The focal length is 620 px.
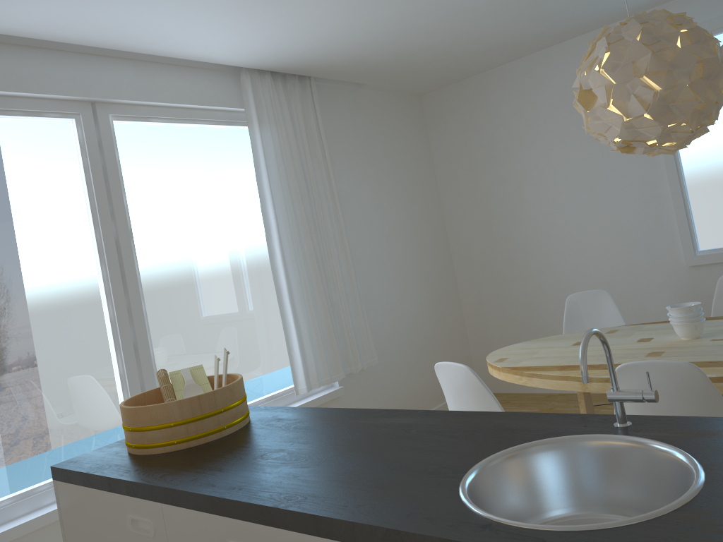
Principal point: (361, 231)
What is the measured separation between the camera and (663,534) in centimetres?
84

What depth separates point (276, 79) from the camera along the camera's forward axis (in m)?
4.23

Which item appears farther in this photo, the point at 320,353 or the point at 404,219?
the point at 404,219

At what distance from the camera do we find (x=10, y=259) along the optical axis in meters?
2.92

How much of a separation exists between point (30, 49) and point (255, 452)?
97.1 inches

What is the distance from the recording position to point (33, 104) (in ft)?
10.1

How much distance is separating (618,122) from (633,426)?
172 cm

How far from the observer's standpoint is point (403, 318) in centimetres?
491

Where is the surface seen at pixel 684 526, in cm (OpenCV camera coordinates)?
(44, 40, 85)

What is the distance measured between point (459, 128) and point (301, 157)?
1.74m

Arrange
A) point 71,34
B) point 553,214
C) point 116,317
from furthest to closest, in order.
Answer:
point 553,214 > point 116,317 > point 71,34

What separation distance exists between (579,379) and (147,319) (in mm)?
2206

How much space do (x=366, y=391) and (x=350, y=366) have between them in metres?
0.33

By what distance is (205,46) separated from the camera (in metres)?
3.50

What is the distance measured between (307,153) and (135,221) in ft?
4.35

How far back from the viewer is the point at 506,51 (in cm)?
473

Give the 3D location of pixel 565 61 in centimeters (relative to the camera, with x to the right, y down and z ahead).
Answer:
(156, -130, 476)

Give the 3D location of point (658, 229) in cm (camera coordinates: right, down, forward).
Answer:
(212, -2, 445)

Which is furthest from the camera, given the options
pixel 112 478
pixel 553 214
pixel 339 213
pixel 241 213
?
pixel 553 214

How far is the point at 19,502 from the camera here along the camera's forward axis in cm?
275

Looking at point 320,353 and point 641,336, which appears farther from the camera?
point 320,353

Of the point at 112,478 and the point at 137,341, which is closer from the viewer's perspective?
the point at 112,478

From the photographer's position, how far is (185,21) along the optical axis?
3115 mm
